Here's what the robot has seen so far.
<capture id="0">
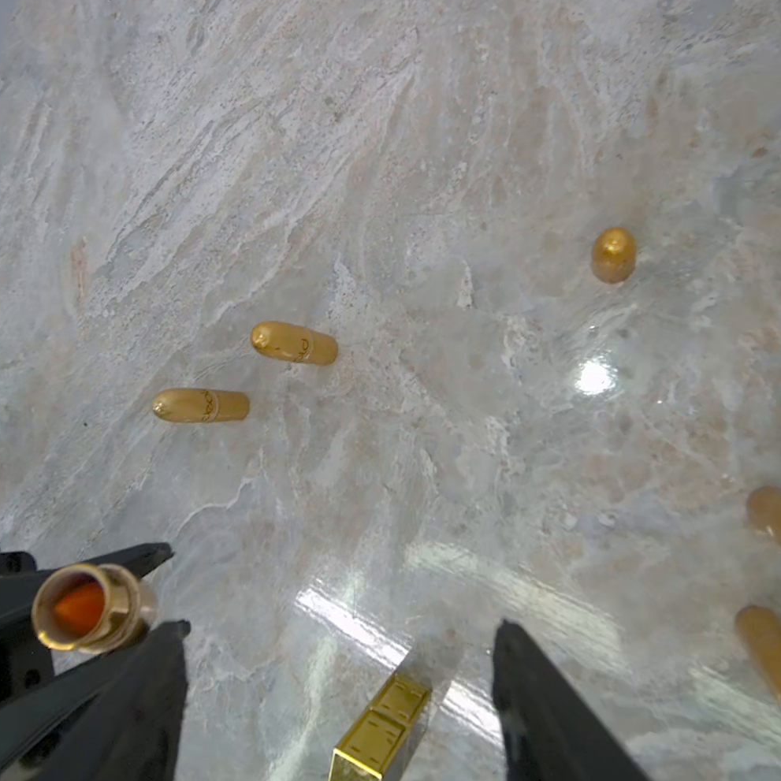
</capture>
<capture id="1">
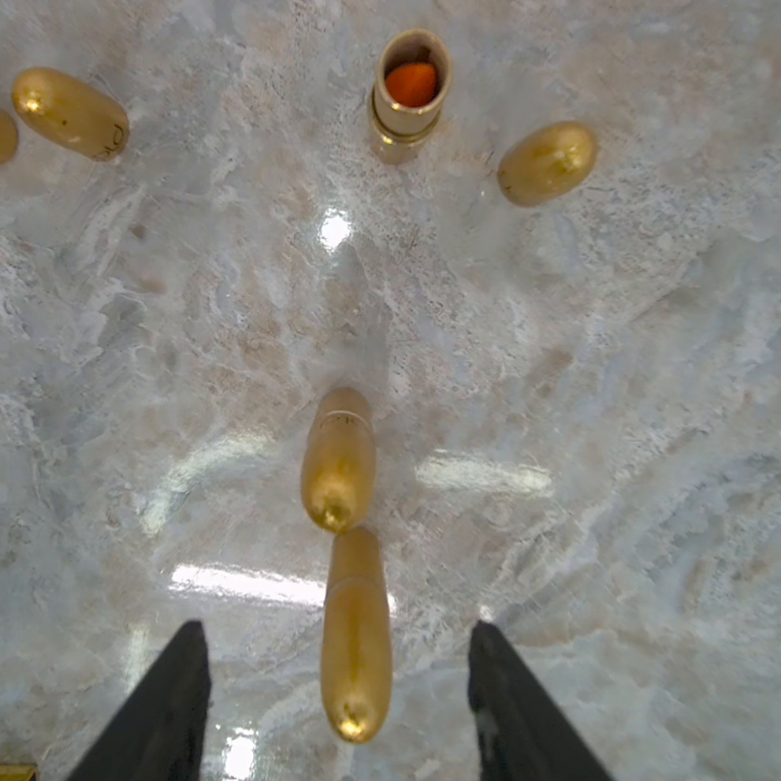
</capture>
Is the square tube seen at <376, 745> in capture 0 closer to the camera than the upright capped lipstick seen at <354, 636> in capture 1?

no

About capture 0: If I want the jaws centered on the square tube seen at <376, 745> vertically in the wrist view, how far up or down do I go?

down: 6.4 in

